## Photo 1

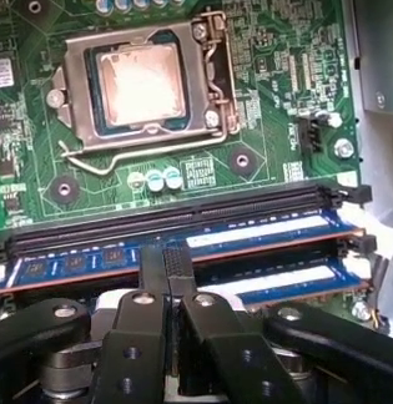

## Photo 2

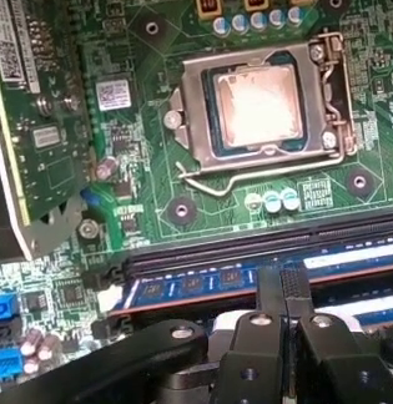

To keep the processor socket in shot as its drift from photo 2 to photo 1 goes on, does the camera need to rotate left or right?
left

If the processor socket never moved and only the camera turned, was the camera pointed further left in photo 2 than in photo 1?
yes

